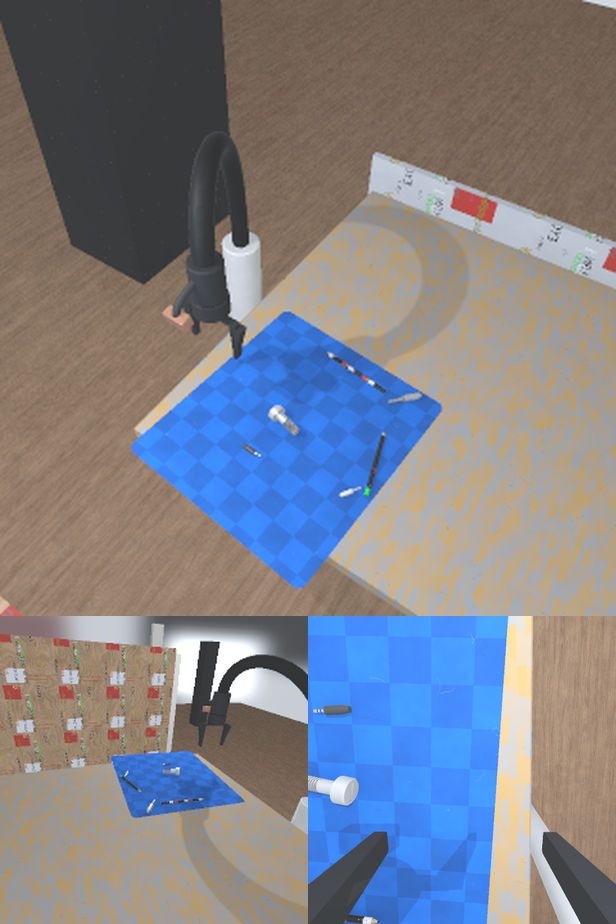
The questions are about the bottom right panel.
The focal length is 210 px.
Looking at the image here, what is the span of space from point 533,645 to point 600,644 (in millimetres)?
263

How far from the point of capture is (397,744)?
23.3cm

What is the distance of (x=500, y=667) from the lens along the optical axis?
8.24 inches

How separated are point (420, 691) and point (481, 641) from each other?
7.7 centimetres

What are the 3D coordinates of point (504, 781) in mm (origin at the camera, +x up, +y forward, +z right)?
(-13, 233, 46)

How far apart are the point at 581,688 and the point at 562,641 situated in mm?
201

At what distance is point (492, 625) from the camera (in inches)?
7.96

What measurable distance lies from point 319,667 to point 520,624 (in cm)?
20.7

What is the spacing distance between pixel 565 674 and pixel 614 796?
1.927 ft

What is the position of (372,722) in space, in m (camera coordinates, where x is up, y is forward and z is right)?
(0.051, 0.231, -0.096)

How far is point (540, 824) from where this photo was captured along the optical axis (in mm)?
747

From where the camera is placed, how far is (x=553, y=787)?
0.97 m

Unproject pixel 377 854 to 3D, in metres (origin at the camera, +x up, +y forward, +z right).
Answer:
(-0.045, 0.113, -0.045)

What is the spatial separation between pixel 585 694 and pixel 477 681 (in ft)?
2.82

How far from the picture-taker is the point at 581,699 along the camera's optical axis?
88.0cm

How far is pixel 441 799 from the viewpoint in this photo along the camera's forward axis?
0.24 meters

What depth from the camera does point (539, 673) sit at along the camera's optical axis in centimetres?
87.2

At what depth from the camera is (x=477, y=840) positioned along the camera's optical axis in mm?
250
